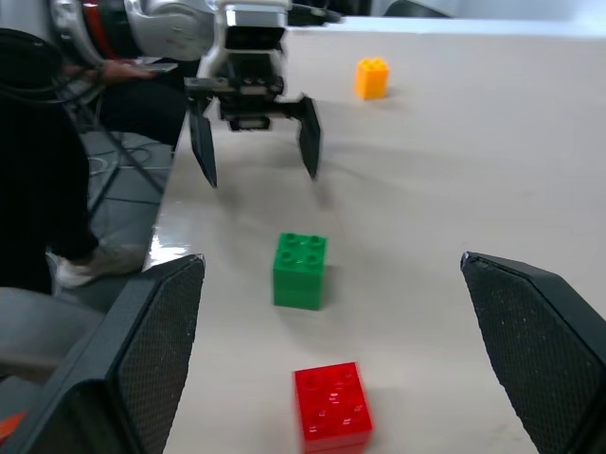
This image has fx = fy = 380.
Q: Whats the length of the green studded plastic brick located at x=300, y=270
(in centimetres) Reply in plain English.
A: Probably 4.6 cm.
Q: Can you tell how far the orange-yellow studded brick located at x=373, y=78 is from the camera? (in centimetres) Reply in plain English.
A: Somewhere near 45.1 cm.
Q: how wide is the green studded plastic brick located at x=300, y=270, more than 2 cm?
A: Yes
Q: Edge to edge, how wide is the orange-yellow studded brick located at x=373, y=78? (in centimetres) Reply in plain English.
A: Probably around 4.1 cm.
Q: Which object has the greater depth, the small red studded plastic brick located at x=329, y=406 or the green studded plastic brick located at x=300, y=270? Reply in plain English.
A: The green studded plastic brick is deeper.
